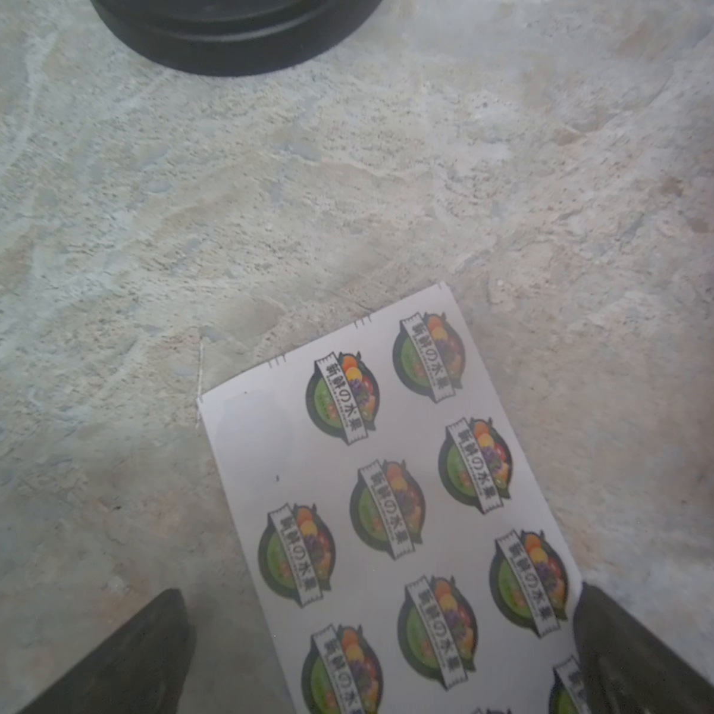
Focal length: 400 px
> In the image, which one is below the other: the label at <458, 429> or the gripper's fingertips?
the gripper's fingertips
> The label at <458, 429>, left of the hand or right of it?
right
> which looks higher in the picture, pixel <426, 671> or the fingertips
the fingertips
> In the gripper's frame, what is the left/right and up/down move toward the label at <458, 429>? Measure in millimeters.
20 mm to the right; 29 mm up
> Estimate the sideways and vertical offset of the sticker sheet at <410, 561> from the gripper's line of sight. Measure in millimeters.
7 mm to the right; 7 mm up
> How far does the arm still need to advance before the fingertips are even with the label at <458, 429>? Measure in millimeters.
24 mm
